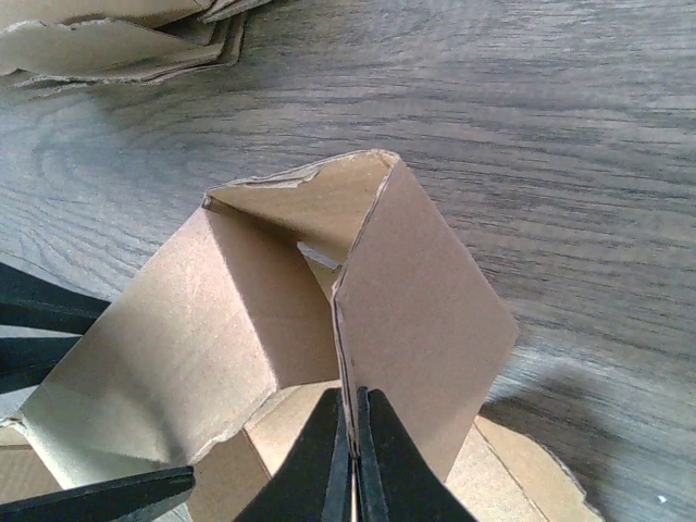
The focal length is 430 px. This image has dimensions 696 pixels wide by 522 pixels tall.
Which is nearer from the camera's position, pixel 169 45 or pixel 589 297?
pixel 589 297

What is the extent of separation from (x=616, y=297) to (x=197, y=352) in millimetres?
145

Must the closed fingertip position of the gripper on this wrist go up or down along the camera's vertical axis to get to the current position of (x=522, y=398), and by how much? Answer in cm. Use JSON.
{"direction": "down", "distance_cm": 2.0}

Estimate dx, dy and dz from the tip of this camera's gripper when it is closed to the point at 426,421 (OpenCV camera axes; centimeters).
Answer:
(2.0, 0.9, 2.0)

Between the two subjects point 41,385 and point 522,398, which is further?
point 522,398

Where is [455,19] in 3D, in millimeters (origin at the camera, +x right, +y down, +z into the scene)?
(51, -113, 197)

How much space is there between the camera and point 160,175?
292mm

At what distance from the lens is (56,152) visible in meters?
0.367

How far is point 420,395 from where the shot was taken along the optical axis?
11.1 cm

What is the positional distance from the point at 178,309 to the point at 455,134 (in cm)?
14.0

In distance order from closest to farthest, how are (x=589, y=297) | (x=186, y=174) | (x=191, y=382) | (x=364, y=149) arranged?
(x=191, y=382) → (x=589, y=297) → (x=364, y=149) → (x=186, y=174)

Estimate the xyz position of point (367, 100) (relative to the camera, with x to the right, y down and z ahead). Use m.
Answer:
(0.011, -0.082, 0.216)

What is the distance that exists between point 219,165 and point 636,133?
0.710 feet

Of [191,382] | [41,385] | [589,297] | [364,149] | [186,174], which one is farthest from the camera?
[186,174]

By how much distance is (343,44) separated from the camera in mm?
228

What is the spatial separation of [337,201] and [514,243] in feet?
0.306

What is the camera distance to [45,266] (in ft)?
1.165

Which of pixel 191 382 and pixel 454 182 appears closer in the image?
pixel 191 382

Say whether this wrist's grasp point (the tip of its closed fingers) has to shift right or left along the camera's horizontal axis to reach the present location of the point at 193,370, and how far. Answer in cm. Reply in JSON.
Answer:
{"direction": "left", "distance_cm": 4.4}

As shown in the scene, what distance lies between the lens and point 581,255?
0.529 ft

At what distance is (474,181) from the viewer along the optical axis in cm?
18.4

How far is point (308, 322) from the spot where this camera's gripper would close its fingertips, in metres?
0.036

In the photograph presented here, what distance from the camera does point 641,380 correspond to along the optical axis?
148 millimetres

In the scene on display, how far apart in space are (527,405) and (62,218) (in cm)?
37.0

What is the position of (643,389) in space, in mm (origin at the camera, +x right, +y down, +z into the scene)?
(104, 45, 147)

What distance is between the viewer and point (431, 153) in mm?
196

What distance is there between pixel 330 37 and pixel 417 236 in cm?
17.5
